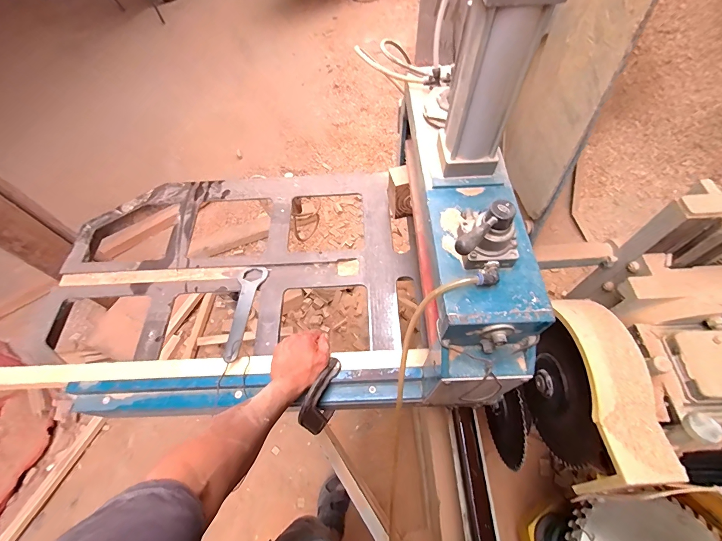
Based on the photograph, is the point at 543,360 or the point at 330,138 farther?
the point at 330,138

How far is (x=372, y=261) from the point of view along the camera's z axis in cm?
79.5

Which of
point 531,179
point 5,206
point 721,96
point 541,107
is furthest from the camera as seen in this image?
point 721,96

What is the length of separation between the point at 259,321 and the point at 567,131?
627mm

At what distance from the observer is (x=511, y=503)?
2.962 feet

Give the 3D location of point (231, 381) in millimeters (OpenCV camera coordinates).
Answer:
(-237, 204, 616)

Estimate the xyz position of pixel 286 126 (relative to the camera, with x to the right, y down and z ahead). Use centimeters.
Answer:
(-52.8, -102.4, 238.2)

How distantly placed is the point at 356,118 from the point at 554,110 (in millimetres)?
2140

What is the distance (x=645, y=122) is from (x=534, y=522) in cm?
240.1

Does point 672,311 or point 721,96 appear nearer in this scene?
point 672,311

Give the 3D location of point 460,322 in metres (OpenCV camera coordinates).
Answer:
(0.116, 0.061, 0.390)

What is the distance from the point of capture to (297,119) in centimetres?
241.8

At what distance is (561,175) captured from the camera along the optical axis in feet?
1.343

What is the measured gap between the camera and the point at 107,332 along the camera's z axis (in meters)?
1.552

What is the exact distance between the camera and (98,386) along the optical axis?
24.64 inches

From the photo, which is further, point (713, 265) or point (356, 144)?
point (356, 144)

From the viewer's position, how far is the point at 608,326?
0.415 meters

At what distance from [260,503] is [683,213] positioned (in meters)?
1.480

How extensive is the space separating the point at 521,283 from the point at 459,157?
7.67 inches

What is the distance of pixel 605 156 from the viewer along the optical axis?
1981 mm

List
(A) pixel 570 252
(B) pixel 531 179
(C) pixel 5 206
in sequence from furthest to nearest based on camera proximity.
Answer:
(C) pixel 5 206 → (A) pixel 570 252 → (B) pixel 531 179

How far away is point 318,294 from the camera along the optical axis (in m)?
1.528

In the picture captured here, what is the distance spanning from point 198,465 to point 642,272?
64.9 centimetres
